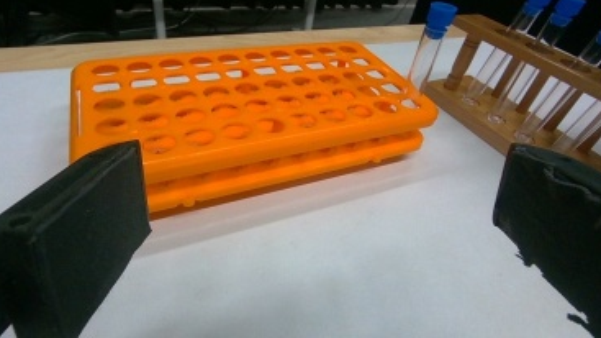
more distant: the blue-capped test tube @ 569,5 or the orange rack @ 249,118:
The blue-capped test tube
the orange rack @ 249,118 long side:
0.240 metres
